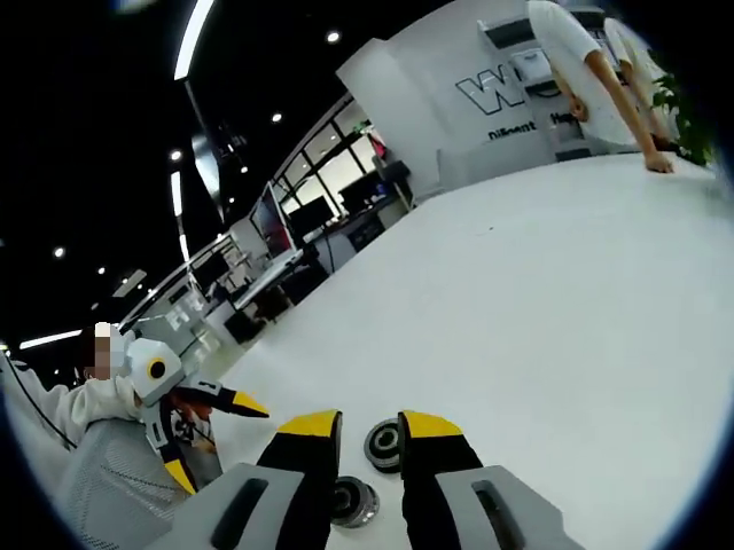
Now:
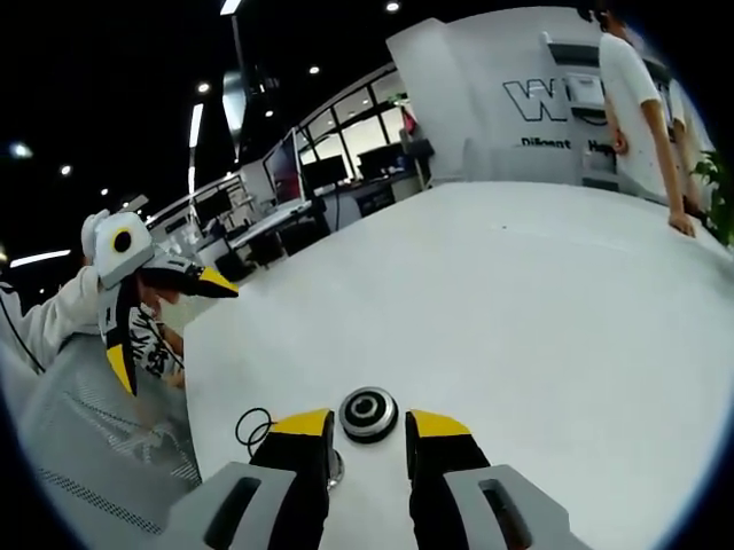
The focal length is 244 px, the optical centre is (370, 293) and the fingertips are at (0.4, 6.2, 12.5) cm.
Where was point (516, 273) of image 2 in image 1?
[510, 270]
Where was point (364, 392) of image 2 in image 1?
[385, 425]
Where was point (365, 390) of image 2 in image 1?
[386, 422]
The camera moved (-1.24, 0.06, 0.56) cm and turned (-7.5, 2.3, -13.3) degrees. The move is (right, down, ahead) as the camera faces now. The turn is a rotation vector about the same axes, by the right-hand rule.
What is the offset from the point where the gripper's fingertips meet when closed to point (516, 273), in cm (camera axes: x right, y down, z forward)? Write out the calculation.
In image 1: (510, 270)
Lens distortion: too large to triangulate
Estimated depth ≈ 27.6 cm
Right of the camera ≈ 19.1 cm
Down from the camera ≈ -2.6 cm
From the fingertips = (right, down, depth) − fingertips = (19.1, -2.6, 27.6) − (0.4, 6.2, 12.5) = (18.7, -8.8, 15.1) cm
Between the fingers? no
